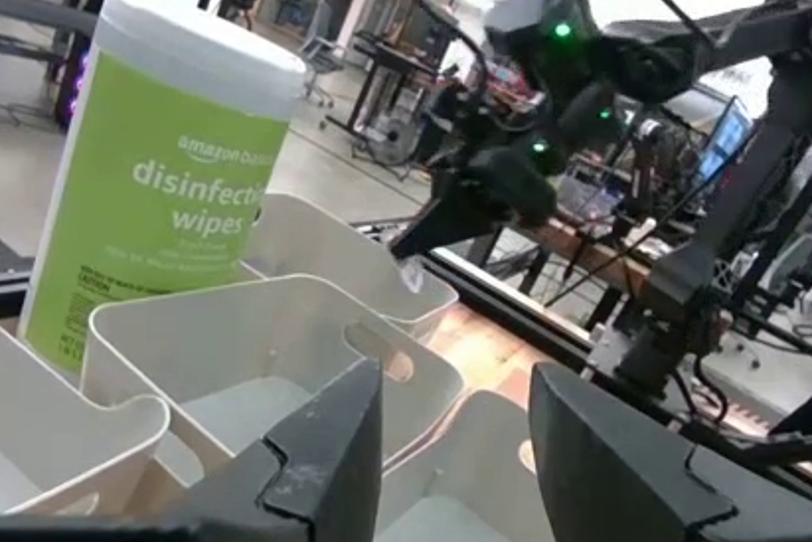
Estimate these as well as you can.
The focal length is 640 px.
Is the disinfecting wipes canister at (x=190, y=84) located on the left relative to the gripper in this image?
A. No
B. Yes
B
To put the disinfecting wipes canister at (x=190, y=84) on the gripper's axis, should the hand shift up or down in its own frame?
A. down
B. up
B
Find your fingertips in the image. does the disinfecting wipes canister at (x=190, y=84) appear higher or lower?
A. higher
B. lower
A
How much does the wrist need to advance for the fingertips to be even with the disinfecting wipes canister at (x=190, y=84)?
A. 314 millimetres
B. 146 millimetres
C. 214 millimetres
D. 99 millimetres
C
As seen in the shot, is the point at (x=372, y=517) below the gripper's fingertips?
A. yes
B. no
A
